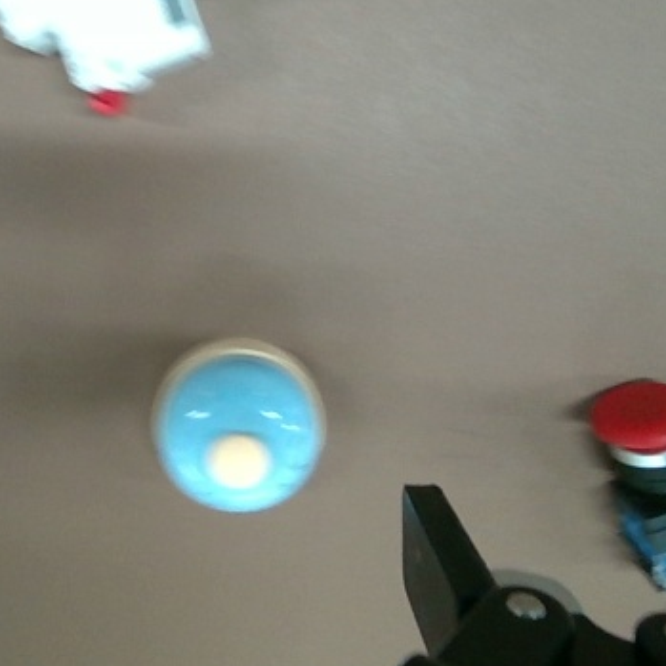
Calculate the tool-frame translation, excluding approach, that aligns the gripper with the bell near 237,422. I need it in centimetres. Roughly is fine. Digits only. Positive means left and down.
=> [-1, 2]
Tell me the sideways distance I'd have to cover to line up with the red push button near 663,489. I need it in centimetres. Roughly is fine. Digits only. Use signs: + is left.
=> -17
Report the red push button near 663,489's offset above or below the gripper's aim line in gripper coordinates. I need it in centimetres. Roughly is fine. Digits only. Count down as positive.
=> 5
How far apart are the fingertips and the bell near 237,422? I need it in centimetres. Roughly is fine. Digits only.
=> 10
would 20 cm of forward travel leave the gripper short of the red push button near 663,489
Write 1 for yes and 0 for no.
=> 0
